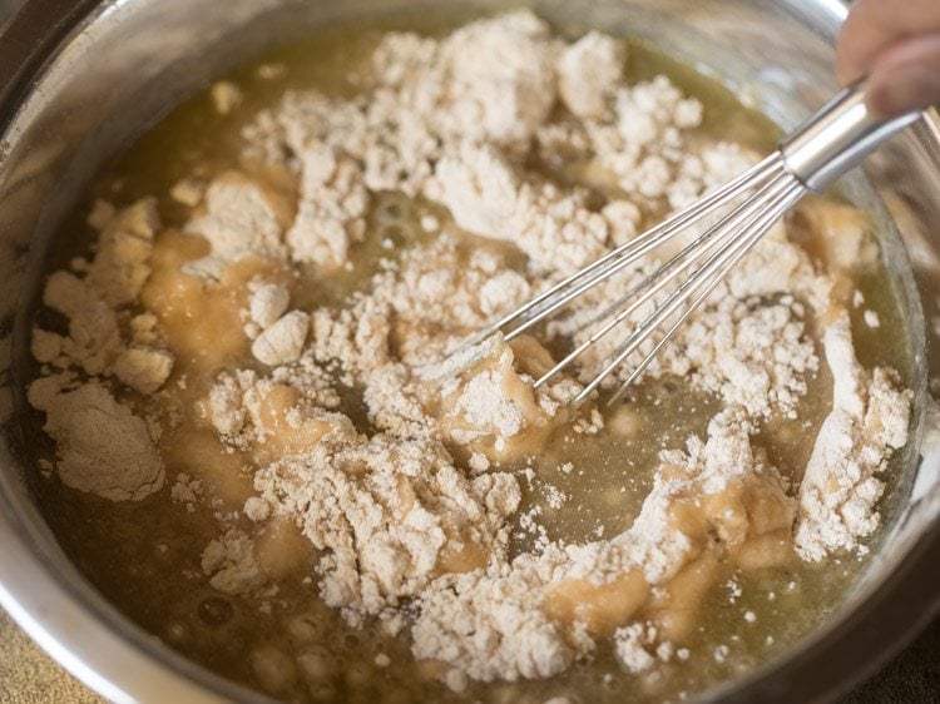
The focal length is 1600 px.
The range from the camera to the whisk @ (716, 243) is 38.7 centimetres.
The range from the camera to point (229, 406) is 39.3 centimetres.
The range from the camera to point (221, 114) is 44.3 centimetres.
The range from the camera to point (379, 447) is 38.6 centimetres.
